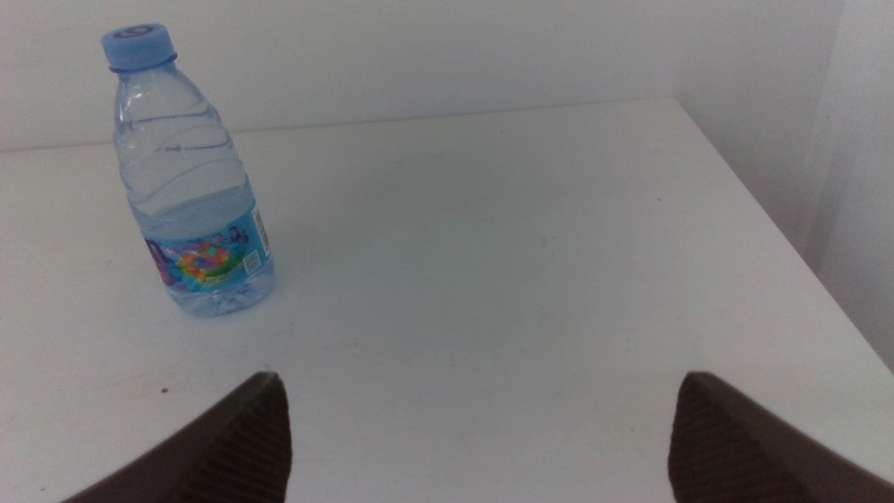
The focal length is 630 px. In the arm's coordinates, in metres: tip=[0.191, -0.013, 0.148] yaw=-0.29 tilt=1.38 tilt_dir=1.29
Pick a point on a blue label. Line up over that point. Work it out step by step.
Blue label: at (206, 263)
Where the gripper would land: below the image
Offset right in the image ≈ -0.148 m
Offset up in the image ≈ 0.216 m
Image right, in the arm's axes = (cos(yaw), sin(yaw)) = (cos(-0.29), sin(-0.29)) = (0.958, -0.286)
Image up, in the arm's axes = (-sin(yaw), cos(yaw)) = (0.286, 0.958)
Move = offset right * image right + offset up * image up = -0.148 * (0.958, -0.286) + 0.216 * (0.286, 0.958) = (-0.080, 0.249) m
New position = tip + move = (0.191, -0.013) + (-0.080, 0.249) = (0.111, 0.236) m
Distance to move = sqrt((-0.080)^2 + 0.249^2) = 0.262 m
Already lined up (within 0.02 m)? 0.262 >= 0.02, so no
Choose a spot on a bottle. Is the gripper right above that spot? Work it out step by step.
Bottle: at (190, 196)
Where the gripper would land: below the image
Offset right in the image ≈ -0.146 m
Offset up in the image ≈ 0.219 m
Image right, in the arm's axes = (cos(yaw), sin(yaw)) = (cos(-0.29), sin(-0.29)) = (0.958, -0.286)
Image up, in the arm's axes = (-sin(yaw), cos(yaw)) = (0.286, 0.958)
Move = offset right * image right + offset up * image up = -0.146 * (0.958, -0.286) + 0.219 * (0.286, 0.958) = (-0.077, 0.252) m
New position = tip + move = (0.191, -0.013) + (-0.077, 0.252) = (0.114, 0.239) m
Distance to move = sqrt((-0.077)^2 + 0.252^2) = 0.264 m
Lined up (within 0.02 m)? 0.264 >= 0.02, so no
